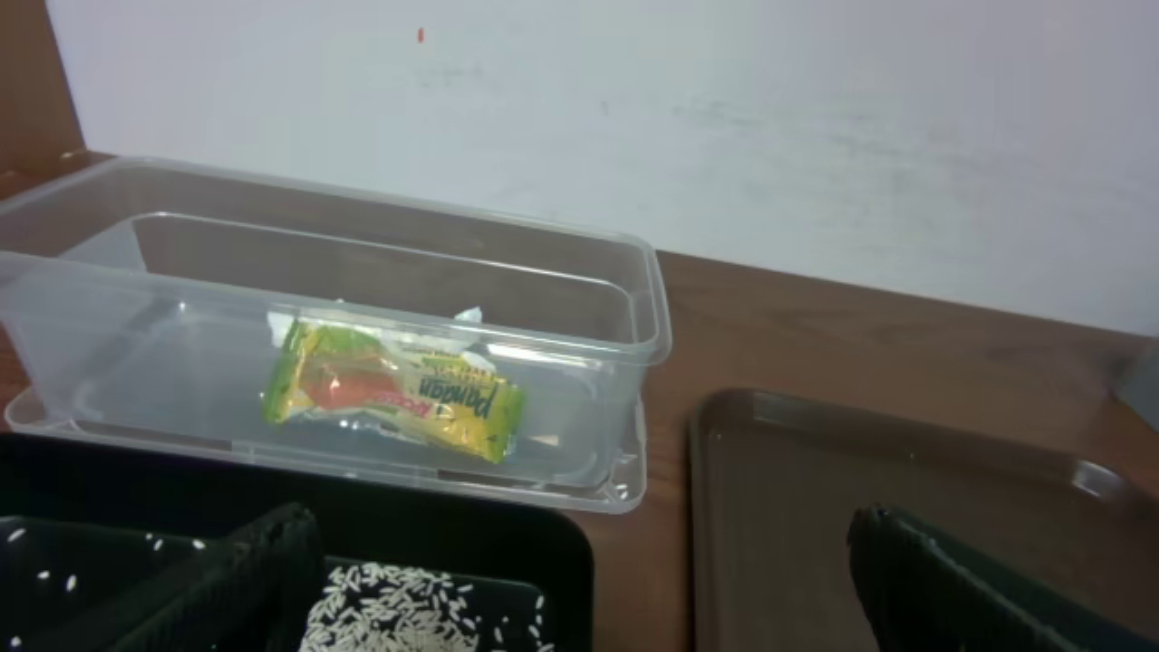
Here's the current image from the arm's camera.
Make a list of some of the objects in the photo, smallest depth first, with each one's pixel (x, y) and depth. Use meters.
- clear plastic container: [138, 296], 0.246 m
- black tray: [520, 553], 0.256 m
- green snack packet: [334, 373], 0.272 m
- brown tray: [777, 482], 0.343 m

